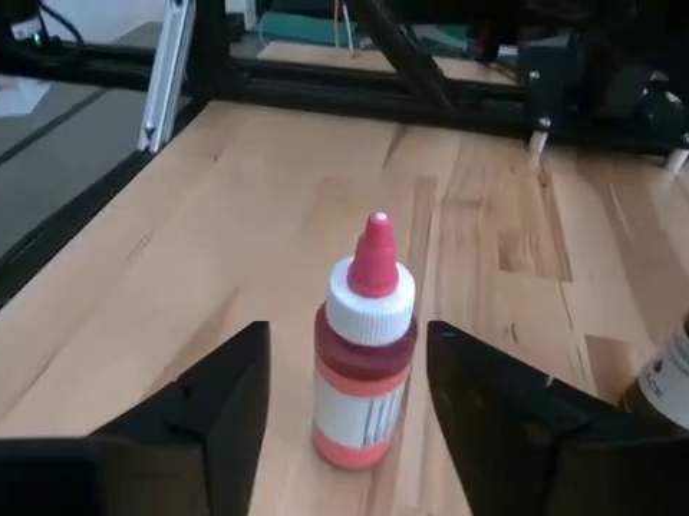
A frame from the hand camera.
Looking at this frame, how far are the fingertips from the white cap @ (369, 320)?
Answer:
3 cm.
